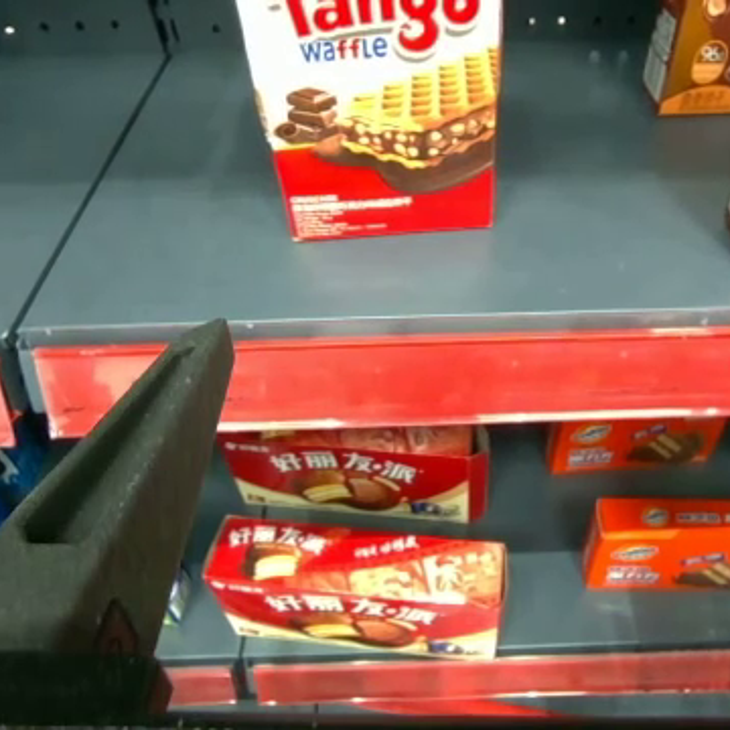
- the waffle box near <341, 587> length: 9.1 inches
